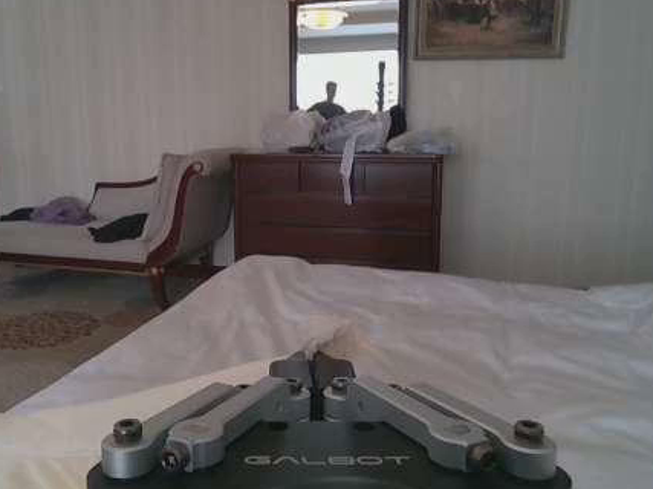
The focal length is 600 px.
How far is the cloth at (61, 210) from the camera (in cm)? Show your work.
Real size ~ 34.5 cm
Opposite edges: (34, 210), (86, 210)
Size in pixels = 86 - 34 = 52 px
Depth = focal length * real size / size in pixels = 600 * 34.5 / 52 = 398.1 cm
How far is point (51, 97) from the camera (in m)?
4.295
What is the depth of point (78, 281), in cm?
405.6
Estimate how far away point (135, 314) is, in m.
3.385
